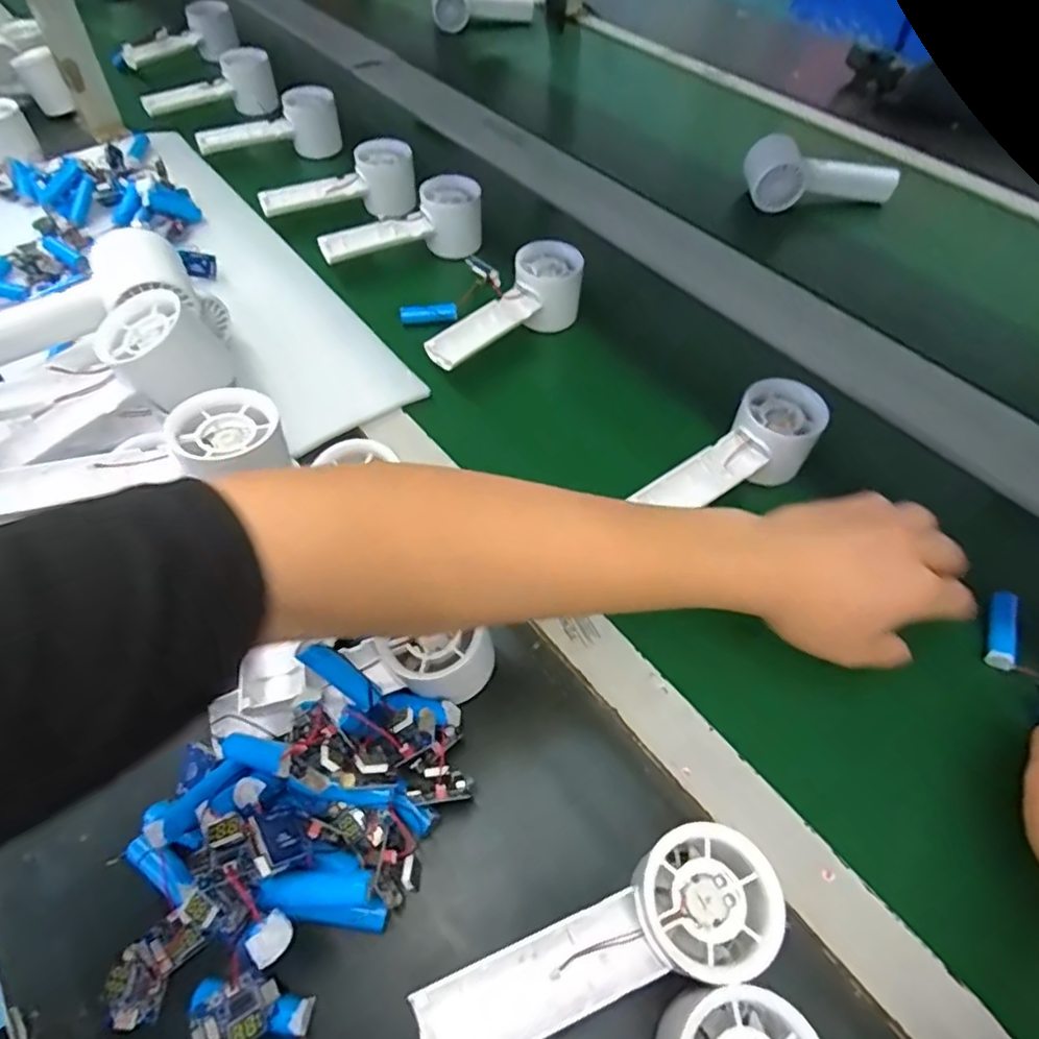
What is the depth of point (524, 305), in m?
0.508
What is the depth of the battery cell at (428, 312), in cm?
56.2
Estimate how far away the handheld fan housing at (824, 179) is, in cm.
68.0
